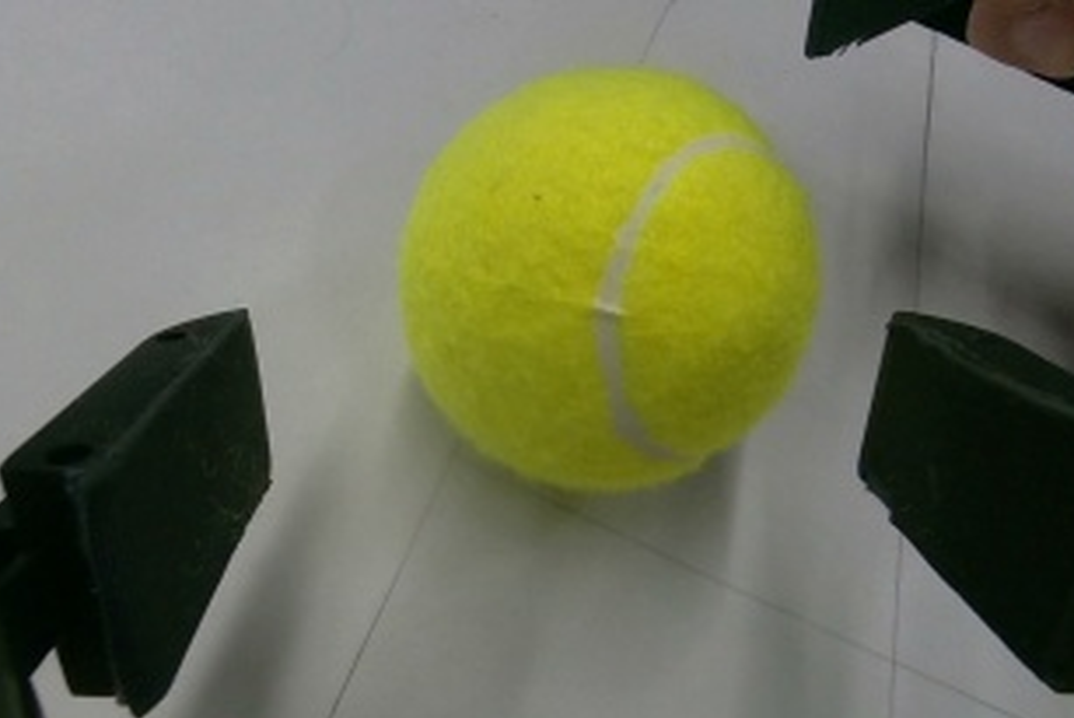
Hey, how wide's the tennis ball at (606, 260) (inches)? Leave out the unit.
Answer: 2.4
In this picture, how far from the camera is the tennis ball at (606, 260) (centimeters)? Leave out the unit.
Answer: 9.5
